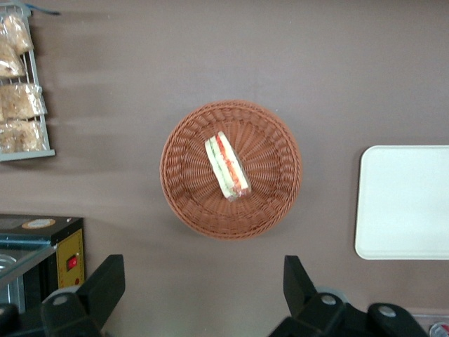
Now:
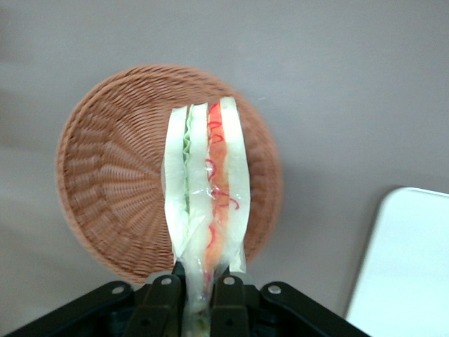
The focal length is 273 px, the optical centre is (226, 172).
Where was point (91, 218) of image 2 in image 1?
[184, 203]
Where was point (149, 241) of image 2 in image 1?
[220, 214]
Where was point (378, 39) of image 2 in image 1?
[337, 64]
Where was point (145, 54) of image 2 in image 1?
[200, 96]
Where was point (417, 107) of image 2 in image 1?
[369, 98]
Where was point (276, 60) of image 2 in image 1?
[281, 85]
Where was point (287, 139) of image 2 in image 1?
[296, 131]
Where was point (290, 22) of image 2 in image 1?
[285, 63]
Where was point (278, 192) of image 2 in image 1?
[300, 161]
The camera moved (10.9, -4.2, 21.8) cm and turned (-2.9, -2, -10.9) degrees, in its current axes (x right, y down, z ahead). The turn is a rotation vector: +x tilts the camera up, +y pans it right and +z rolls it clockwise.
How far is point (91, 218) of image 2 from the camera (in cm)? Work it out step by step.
In image 1: (184, 203)
Lens distortion: small
With the camera's turn undone = (184, 203) rotated by (2.9, 2, 10.9) degrees = (190, 182)
Disparity in x = 190 - 91 = 99 px
Pixels from centre = 190 - 226 = -36 px
Depth = (focal length * move right - pixels from centre * move ahead) / disparity = (273 * 10.9 - (-36) * 21.8) / 99 = (2975.7 - (-784.8)) / 99 = 3760.5 / 99 = 38.0 cm
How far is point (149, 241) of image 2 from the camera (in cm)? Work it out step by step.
In image 1: (220, 214)
Lens distortion: small
With the camera's turn undone = (220, 214) rotated by (2.9, 2, 10.9) degrees = (223, 199)
Disparity in x = 223 - 149 = 74 px
Pixels from centre = 223 - 226 = -3 px
Depth = (focal length * move right - pixels from centre * move ahead) / disparity = (273 * 10.9 - (-3) * 21.8) / 74 = (2975.7 - (-65.4)) / 74 = 3041.1 / 74 = 41.1 cm
